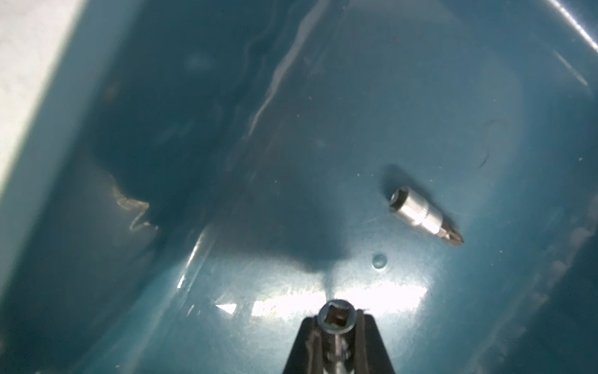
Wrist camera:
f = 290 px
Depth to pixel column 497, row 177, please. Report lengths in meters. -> ~0.106 meters
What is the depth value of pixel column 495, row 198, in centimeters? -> ~10.8 centimeters
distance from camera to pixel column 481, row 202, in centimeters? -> ~10.9 centimeters
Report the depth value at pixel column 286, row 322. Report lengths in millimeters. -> ~121 millimeters
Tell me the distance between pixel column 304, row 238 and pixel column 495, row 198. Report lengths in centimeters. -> ~7.6 centimeters
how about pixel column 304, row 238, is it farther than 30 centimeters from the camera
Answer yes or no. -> no
